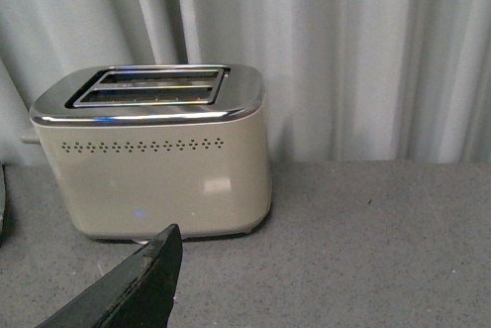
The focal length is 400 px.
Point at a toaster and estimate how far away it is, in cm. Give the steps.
Position in the image: (151, 147)
Edge pixels: (47, 158), (267, 144)
Span in pixels = √((267 - 47)² + (158 - 144)²) = 220 px
True span ≈ 23.7 cm
Distance from the camera = focal length × true span / span in pixels = 400 × 23.7 / 220 = 43.1 cm
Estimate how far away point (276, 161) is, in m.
0.692
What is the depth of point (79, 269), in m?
0.457
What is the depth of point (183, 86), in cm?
45.7
